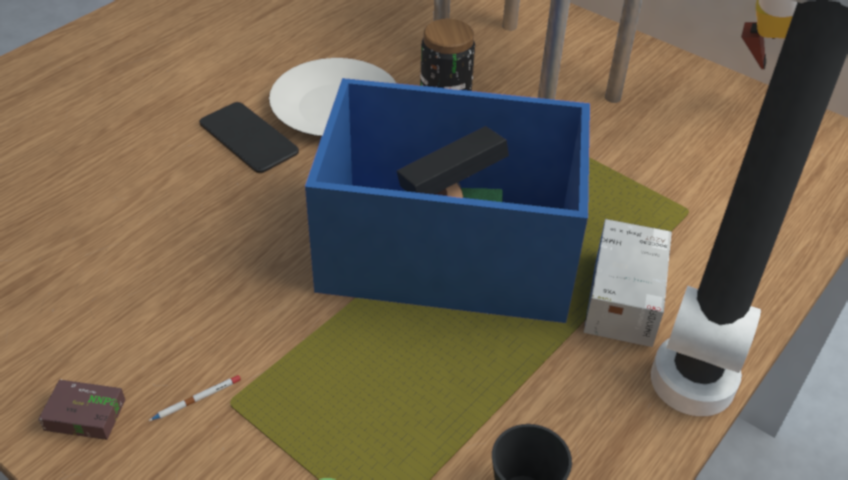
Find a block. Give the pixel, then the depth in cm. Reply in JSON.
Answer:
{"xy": [453, 162], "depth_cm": 106.5}

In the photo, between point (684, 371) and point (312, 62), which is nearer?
point (684, 371)

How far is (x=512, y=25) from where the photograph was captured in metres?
1.522

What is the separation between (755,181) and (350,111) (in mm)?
504

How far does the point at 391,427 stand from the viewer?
97.9cm

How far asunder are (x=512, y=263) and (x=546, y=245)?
4.8 cm

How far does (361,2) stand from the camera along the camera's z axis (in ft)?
5.182

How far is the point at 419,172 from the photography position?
3.485 ft

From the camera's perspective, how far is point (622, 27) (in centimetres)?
130.9

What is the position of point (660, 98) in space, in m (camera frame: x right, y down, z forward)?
(0.358, -0.214, 1.408)

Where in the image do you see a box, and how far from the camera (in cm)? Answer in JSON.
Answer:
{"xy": [629, 283], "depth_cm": 104.9}

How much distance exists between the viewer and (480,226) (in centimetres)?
99.5

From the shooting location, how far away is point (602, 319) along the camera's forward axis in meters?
1.053

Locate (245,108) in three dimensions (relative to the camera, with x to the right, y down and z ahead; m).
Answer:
(-0.259, -0.191, 1.351)

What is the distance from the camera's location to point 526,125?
44.49 inches

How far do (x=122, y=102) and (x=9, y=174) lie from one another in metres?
0.200

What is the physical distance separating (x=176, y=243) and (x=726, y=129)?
2.605 ft

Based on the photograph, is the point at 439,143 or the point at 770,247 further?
the point at 439,143

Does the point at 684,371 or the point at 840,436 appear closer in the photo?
the point at 684,371
